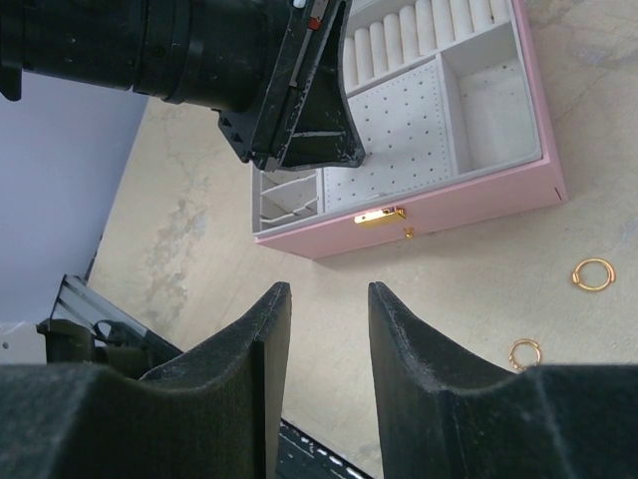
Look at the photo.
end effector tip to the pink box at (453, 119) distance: 19 cm
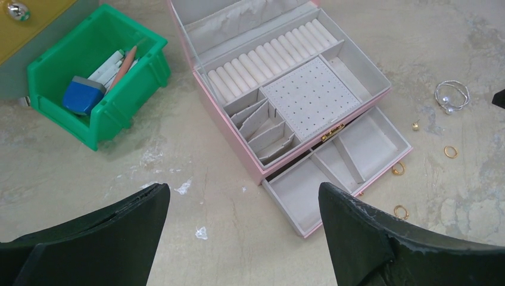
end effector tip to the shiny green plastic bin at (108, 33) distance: 39 cm
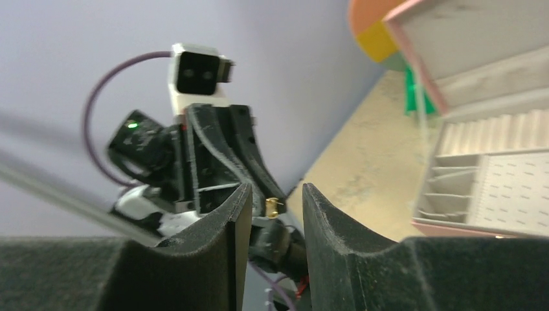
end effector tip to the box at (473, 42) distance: 34 cm
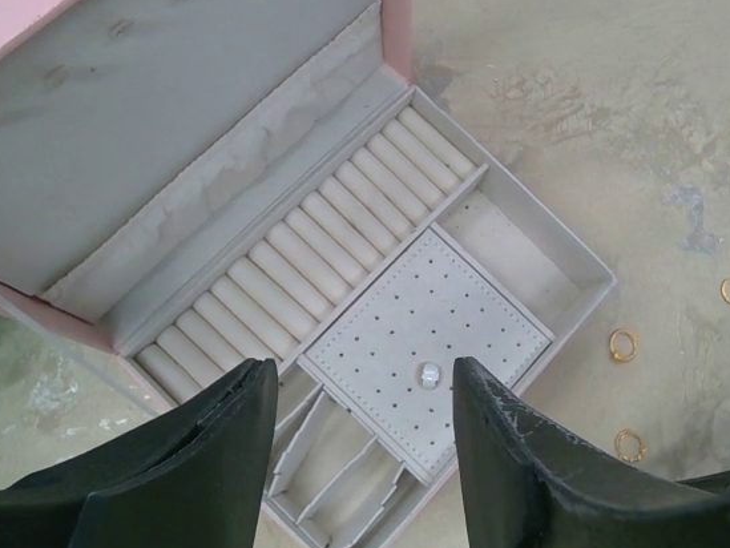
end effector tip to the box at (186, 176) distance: 16 cm
